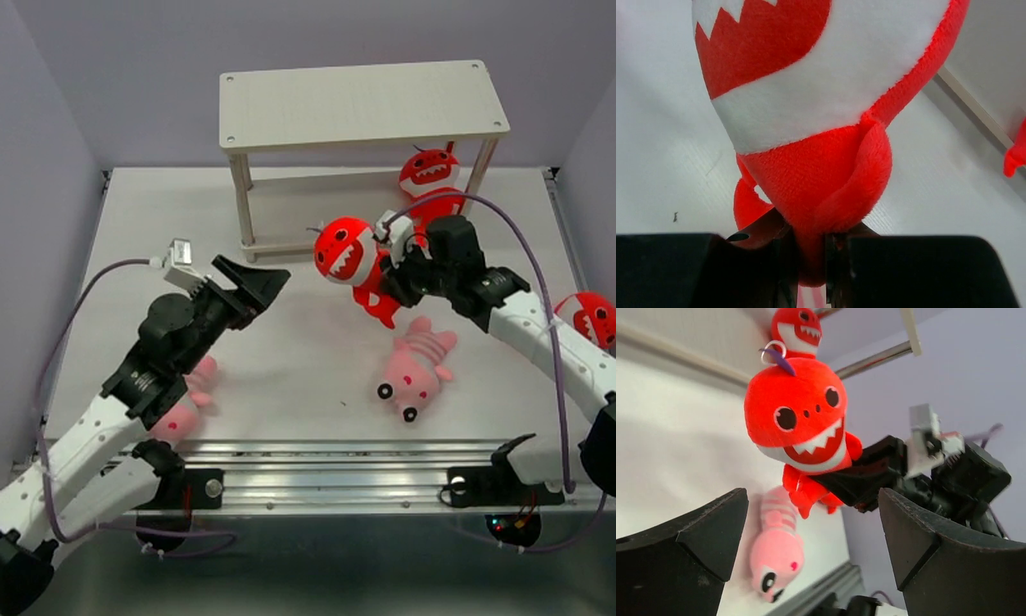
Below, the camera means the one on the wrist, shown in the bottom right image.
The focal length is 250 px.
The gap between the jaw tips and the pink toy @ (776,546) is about 283 millimeters.
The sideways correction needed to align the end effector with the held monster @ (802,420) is 14 millimeters left.
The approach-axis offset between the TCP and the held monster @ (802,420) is 104 millimeters.
